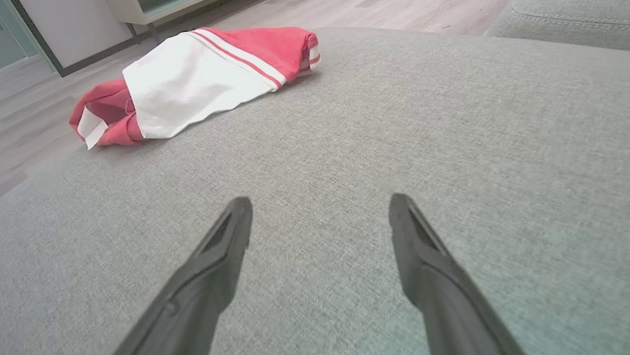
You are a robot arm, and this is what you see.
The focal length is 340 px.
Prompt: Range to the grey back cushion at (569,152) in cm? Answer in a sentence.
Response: The scene depth at the grey back cushion at (569,152) is 16.7cm.

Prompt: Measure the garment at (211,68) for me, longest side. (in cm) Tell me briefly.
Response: Lengthwise, the garment at (211,68) comes in at around 23.4cm.

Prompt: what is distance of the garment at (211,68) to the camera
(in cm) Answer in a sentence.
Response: The camera sees the garment at (211,68) at a depth of 31.9cm.

